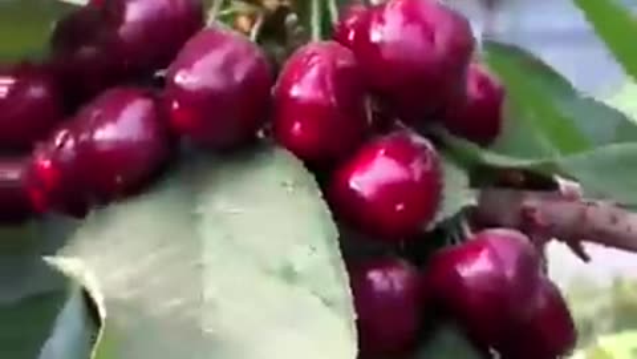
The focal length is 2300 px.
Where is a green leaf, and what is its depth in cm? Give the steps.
Location: (535, 103)
Edges: (486, 44), (576, 150)
Span in pixels = √((576 − 486)² + (150 − 44)²) = 139 px
Actual span ≈ 3.7 cm
Distance = focal length × actual span ÷ span in pixels = 2300 × 3.7 ÷ 139 = 61.2 cm
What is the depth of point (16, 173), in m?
0.500
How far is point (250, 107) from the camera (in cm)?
46.8
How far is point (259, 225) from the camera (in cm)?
45.9
